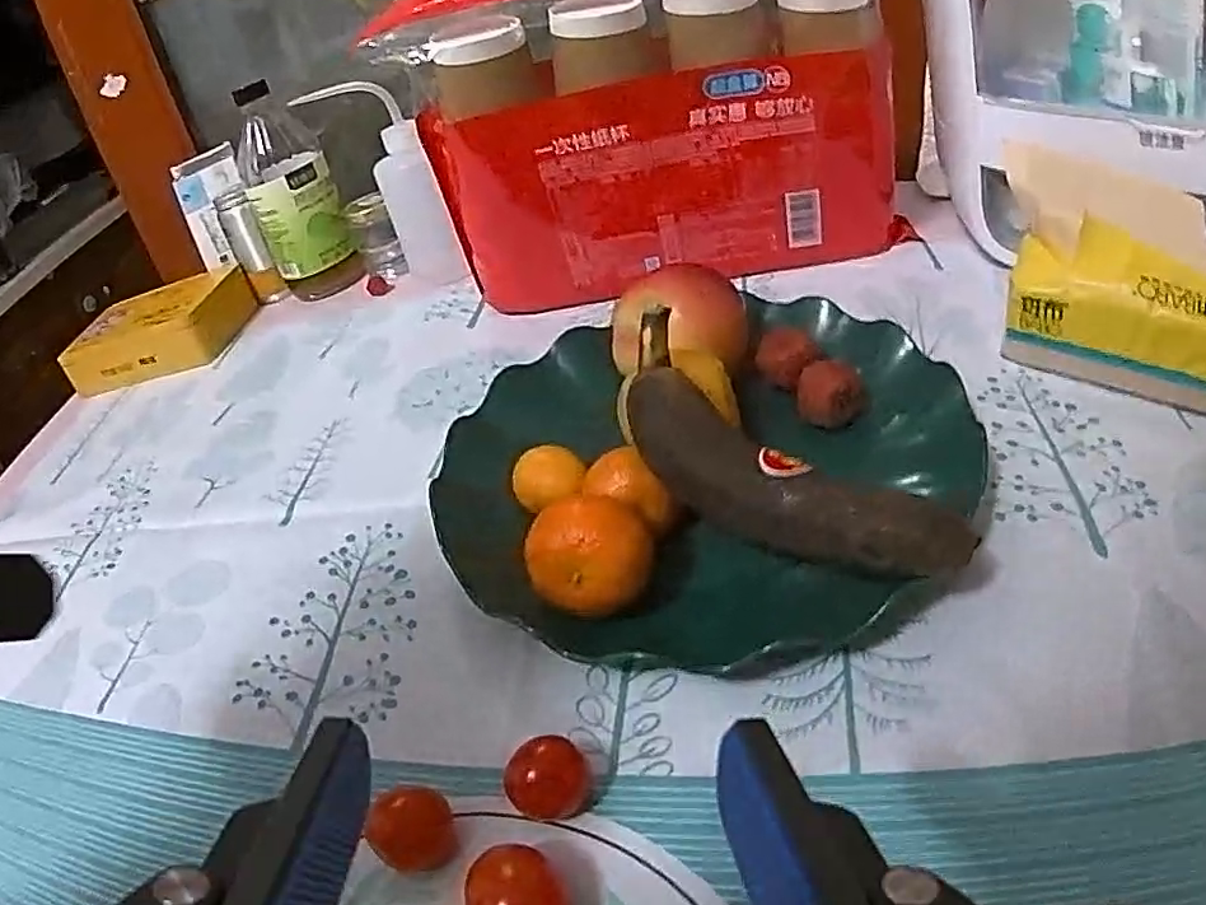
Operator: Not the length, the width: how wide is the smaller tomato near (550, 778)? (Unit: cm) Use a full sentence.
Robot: For the smaller tomato near (550, 778), the width is 2.7 centimetres.
